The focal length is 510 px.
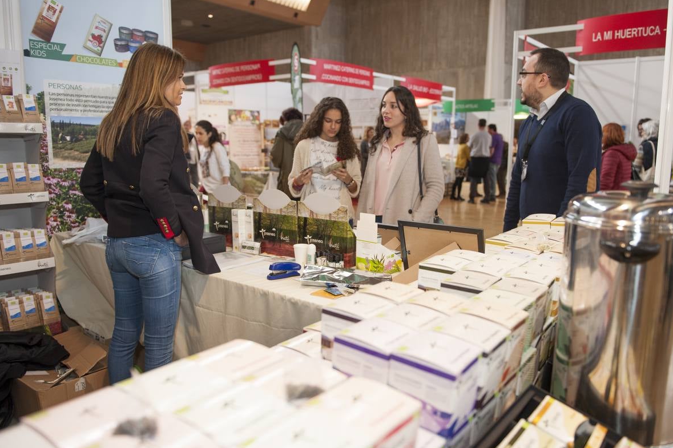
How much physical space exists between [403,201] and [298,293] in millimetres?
1084

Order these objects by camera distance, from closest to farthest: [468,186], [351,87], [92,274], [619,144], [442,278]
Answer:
[442,278] < [92,274] < [619,144] < [351,87] < [468,186]

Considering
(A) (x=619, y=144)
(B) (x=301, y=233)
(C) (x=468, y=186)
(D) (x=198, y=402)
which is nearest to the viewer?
(D) (x=198, y=402)

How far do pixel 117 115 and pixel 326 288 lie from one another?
1059mm

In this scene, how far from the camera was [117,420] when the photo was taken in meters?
0.67

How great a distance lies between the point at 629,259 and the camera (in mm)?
843

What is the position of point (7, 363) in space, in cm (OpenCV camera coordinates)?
(-156, 67, 246)

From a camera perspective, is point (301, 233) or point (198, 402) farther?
point (301, 233)

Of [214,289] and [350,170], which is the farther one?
[350,170]

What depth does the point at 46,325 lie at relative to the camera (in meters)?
2.93

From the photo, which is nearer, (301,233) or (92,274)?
(301,233)

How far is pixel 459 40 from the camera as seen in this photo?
14.6 metres

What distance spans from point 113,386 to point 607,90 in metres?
9.26

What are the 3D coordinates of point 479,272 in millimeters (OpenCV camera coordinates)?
(378, 129, 1341)

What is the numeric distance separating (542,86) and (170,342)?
2143 millimetres

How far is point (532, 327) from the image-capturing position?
111cm

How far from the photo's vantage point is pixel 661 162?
2013 mm

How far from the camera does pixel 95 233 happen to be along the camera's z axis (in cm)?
296

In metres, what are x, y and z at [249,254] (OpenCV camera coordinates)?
(-0.44, 0.16, 2.63)

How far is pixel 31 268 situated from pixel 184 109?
28.3 ft

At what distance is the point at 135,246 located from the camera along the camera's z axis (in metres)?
2.06

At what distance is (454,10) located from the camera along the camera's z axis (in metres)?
14.5

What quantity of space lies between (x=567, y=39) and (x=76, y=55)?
43.2ft
